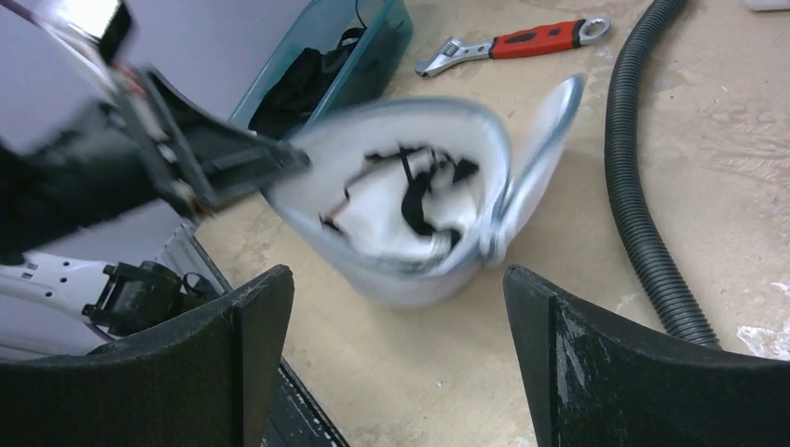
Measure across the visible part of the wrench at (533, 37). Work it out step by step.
Real size ≈ 24.9 cm
Opposite edges: (416, 62), (610, 22)
Size in the image = √((610 - 416)² + (62 - 22)²) = 198 px
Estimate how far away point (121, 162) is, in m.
0.248
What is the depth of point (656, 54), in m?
0.376
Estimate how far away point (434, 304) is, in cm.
38.6
